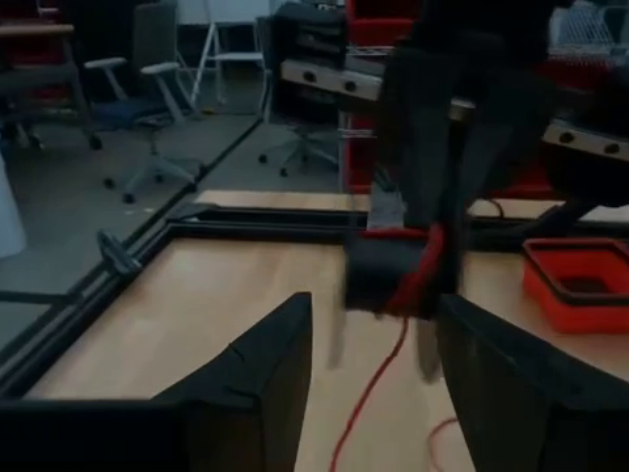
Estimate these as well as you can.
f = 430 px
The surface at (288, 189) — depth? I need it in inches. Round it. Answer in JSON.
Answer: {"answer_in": 110}
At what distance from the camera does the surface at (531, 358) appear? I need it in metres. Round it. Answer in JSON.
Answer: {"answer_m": 0.07}
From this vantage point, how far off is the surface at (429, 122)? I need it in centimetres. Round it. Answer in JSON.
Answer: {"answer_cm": 17}
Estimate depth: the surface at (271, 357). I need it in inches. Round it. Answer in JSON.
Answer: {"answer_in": 3}
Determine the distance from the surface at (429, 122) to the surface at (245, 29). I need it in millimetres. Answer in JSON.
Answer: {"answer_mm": 4885}
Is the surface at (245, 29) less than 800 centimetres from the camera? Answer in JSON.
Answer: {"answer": true}
